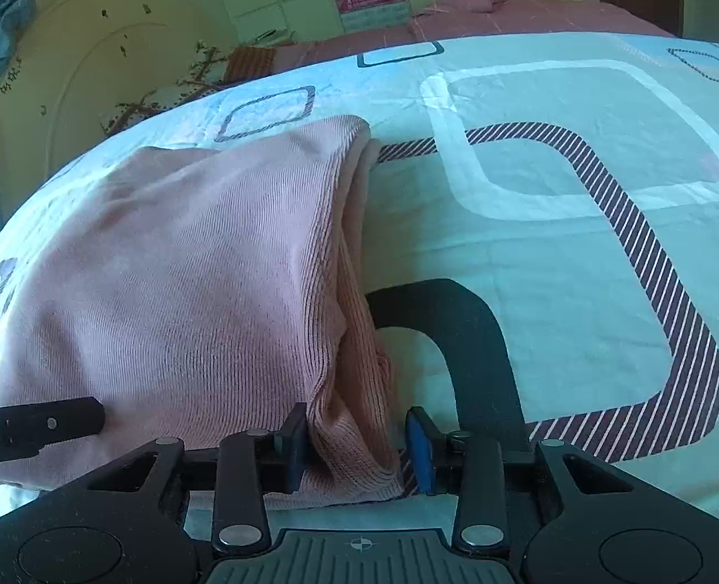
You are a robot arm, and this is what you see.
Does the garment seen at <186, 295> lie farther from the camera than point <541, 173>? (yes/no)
no
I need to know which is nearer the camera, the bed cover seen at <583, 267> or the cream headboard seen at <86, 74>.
It's the bed cover.
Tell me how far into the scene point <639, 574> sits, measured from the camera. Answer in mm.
It's roughly 38 mm from the lens.
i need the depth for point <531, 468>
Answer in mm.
Estimated at 80 mm.
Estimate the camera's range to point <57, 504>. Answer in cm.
5.0 cm, roughly.
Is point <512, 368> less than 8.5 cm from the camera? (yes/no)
no
